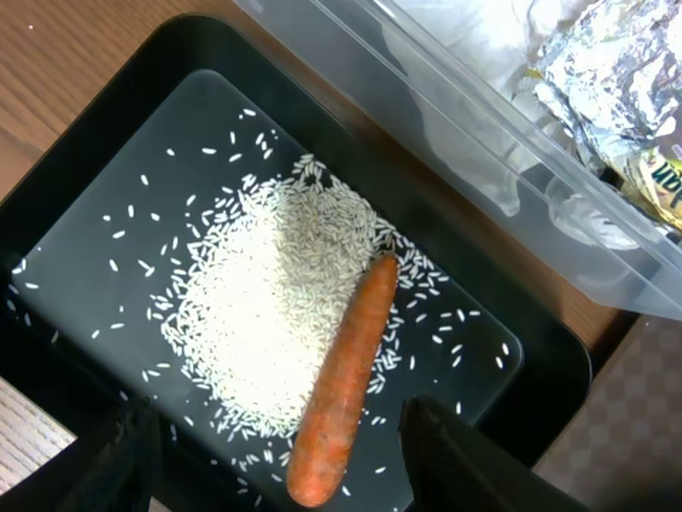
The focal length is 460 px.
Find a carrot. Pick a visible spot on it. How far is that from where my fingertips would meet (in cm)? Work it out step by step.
Where the fingertips would meet: pixel (271, 420), depth ≈ 9.5 cm
Carrot: pixel (343, 376), depth ≈ 22.9 cm
Forward = object depth - fingertip depth = 22.9 - 9.5 = 13.4 cm
Right of the fingertips ≈ 3.4 cm
Down from the fingertips ≈ 2.5 cm
Straight-line distance = √(forward² + right² + down²) = √(13.4² + 3.4² + 2.5²) = 14.0 cm
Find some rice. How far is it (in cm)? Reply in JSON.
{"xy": [260, 327], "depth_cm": 24.8}
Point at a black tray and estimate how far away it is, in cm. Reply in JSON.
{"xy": [4, 270], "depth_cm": 23.5}
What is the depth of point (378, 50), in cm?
18.4
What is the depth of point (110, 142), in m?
0.23
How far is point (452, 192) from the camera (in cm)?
26.0
